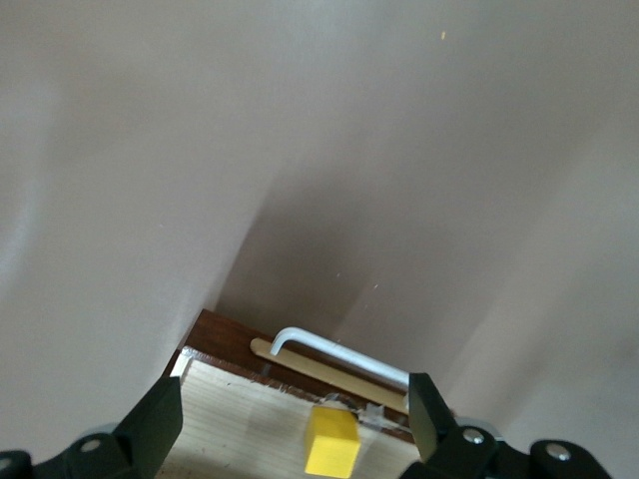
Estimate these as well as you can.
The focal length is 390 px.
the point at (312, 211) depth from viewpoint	0.493m
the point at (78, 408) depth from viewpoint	0.563m
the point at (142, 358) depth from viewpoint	0.547m
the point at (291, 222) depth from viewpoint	0.496m
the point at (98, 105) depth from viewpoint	0.442m
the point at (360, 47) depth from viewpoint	0.436m
